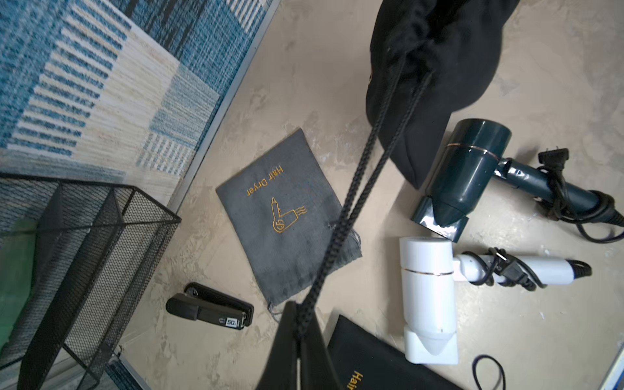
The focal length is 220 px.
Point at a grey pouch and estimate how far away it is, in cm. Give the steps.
Pixel: (280, 202)
Edge pixels: (240, 241), (334, 192)
Size in pixels = sqrt((334 - 240)^2 + (241 - 192)^2) = 106 px
Real size ≈ 20.0 cm
Depth = focal length * real size / size in pixels = 220 * 20.0 / 106 = 41.5 cm
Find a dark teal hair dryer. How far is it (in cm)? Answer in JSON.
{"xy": [473, 161], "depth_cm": 29.2}
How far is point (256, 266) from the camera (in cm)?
41.3
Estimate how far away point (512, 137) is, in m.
0.34
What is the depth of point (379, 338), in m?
0.35
